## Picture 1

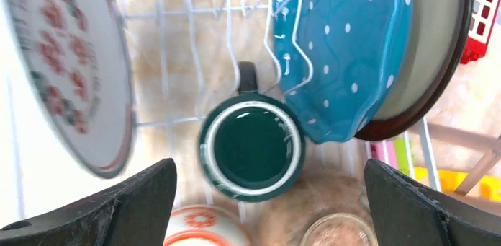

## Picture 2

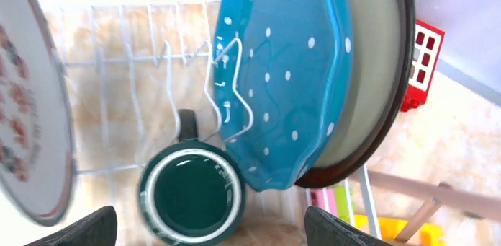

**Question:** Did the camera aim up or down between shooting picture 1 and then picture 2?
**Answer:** up

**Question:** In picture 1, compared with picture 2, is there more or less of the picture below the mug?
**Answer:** more

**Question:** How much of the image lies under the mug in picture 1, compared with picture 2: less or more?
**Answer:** more

